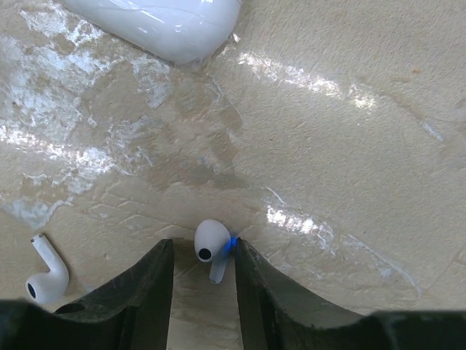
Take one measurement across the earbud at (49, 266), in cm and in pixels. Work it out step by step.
Real size ≈ 2.6 cm
Edge pixels: (44, 303), (52, 246)
Size in the image = sqrt((52 - 44)^2 + (303 - 246)^2) = 58 px
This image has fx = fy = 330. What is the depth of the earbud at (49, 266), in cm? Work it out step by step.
Depth = focal length * real size / size in the image = 330 * 2.6 / 58 = 14.8 cm
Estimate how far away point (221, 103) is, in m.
0.132
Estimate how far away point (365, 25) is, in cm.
12.2
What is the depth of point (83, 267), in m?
0.156
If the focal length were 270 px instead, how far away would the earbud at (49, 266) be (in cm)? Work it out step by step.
Depth = focal length * real size / size in the image = 270 * 2.6 / 58 = 12.1 cm
